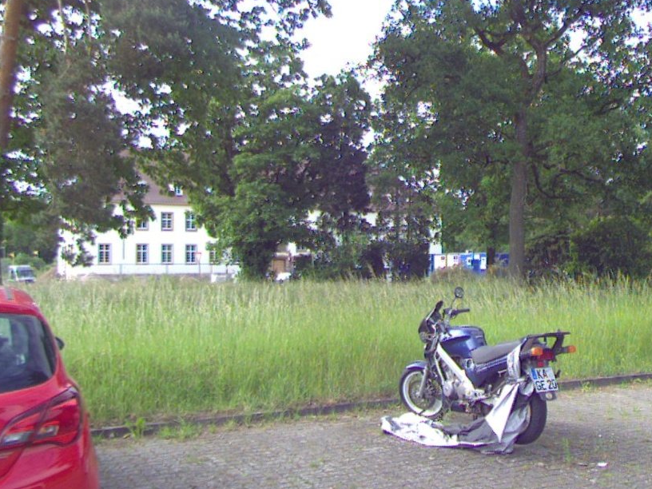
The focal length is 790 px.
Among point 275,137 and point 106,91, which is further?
point 275,137

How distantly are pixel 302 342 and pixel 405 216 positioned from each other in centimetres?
4204

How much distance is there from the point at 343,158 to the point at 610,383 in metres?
44.2

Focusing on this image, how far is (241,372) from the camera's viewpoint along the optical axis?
8600 millimetres

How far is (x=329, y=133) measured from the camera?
52978 mm

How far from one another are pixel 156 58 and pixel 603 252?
810 inches

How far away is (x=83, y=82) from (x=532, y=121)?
1390 cm

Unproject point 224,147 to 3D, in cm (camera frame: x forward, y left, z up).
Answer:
(5642, 701, 656)

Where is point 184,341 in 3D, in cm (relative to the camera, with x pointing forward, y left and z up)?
(950, 166, -110)

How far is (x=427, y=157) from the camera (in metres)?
28.9

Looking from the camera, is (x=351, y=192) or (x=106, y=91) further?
(x=351, y=192)

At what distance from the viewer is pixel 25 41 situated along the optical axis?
25.3 meters

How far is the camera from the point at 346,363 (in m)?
9.39

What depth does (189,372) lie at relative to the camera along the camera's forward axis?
8460mm

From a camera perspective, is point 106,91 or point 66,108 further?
point 106,91

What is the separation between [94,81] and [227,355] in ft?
56.2

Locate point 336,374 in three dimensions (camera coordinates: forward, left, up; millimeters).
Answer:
(8885, -139, -1407)

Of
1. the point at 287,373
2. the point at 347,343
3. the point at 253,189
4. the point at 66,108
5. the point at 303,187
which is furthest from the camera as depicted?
the point at 303,187

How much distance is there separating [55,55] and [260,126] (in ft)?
97.1

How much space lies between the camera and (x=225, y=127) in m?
55.0

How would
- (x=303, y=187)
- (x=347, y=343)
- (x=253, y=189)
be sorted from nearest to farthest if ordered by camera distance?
(x=347, y=343)
(x=253, y=189)
(x=303, y=187)

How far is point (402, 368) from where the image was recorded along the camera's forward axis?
8.10 metres

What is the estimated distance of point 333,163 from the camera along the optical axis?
52181mm
